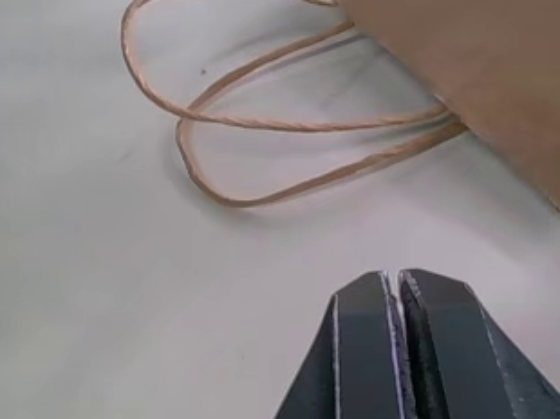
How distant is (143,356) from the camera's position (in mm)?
210

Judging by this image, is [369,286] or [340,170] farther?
[340,170]

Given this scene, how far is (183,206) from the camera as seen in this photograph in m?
0.246

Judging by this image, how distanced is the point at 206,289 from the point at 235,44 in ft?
0.412

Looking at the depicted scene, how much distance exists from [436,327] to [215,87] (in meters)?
0.223

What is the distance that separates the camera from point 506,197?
217 mm

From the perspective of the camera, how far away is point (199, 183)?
0.818ft

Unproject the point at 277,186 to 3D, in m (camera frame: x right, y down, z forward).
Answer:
(-0.001, -0.007, 0.243)

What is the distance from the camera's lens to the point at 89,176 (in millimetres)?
269

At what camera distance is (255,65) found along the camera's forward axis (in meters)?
0.289

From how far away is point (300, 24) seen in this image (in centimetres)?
30.5

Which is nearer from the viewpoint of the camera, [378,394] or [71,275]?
[378,394]

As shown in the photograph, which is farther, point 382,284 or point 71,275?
point 71,275

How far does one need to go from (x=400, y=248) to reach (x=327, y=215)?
2.8 cm

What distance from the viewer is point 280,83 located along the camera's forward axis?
27.9cm

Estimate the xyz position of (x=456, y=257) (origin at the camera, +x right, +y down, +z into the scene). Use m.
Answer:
(0.052, 0.014, 0.207)

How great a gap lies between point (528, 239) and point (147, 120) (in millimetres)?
152

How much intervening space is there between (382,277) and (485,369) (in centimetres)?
2.0

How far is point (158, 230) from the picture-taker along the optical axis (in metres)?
0.242

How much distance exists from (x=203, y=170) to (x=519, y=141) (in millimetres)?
109

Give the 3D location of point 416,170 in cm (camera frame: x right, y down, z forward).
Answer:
(4.5, -1.3, 23.3)
